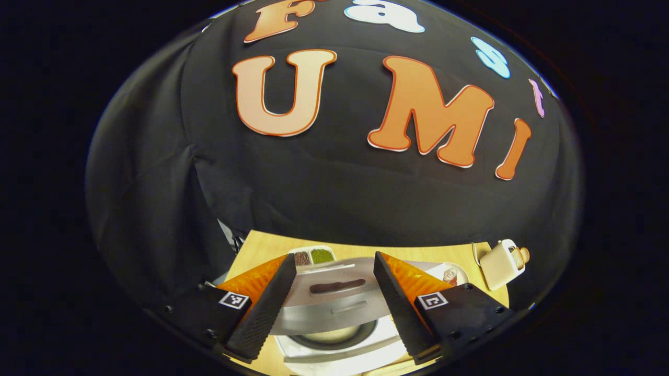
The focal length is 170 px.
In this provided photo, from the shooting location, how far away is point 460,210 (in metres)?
0.514

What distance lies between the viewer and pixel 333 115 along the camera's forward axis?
1.288 feet

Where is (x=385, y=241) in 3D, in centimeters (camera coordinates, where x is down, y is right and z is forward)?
(25.1, 22.0, 65.7)

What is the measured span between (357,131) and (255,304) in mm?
437

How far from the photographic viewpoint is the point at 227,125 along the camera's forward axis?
460 millimetres

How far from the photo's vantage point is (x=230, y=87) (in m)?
0.369

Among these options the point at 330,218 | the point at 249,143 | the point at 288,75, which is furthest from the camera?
the point at 330,218

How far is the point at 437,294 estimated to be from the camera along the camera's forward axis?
61 millimetres

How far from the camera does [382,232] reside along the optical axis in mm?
626

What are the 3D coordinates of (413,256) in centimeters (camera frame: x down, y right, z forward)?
(28.8, 30.3, 53.9)

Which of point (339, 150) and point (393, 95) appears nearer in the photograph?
point (393, 95)

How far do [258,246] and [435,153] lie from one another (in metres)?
0.676

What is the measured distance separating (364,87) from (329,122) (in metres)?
0.141

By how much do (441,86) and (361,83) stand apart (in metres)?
0.216

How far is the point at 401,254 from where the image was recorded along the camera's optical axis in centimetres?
54.8

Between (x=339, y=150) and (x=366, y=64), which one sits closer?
(x=366, y=64)

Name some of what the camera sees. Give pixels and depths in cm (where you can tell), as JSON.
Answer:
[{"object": "small divided tray", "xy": [312, 256], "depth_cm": 51.2}, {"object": "white toaster", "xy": [500, 263]}, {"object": "white rice cooker", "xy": [334, 347]}, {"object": "wooden table", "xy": [261, 247], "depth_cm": 52.6}]

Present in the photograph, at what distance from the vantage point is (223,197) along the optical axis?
2.198ft
